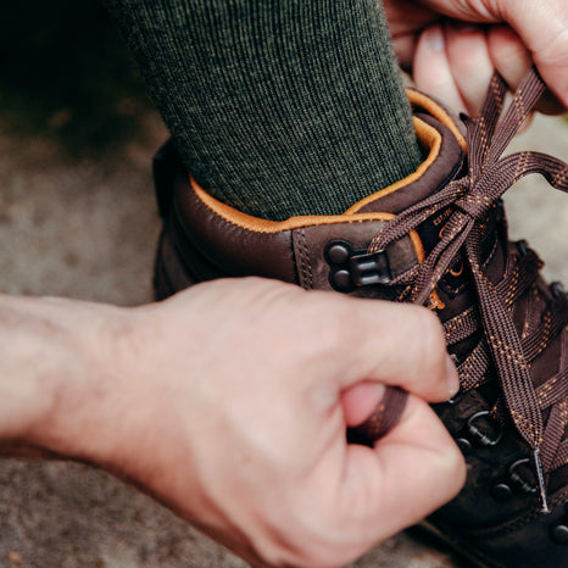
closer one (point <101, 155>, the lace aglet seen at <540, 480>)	lace aglet seen at <540, 480>
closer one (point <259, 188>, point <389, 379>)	point <389, 379>
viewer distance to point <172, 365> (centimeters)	30.3
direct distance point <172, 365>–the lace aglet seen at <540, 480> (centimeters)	13.1
